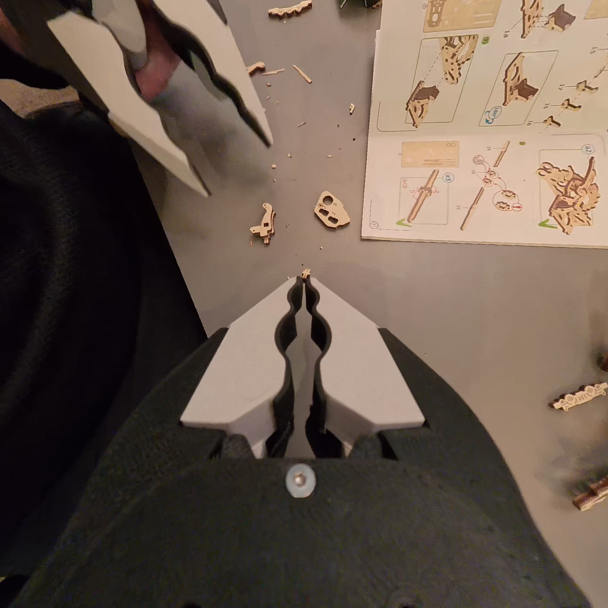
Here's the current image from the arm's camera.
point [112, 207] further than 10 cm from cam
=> Yep.
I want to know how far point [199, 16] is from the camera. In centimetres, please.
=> 14.8 cm.
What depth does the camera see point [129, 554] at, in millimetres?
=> 41 mm.
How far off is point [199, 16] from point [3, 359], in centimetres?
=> 21.5 cm.
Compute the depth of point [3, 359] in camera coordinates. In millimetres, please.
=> 127 mm.
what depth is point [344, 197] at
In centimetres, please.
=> 20.0 cm.
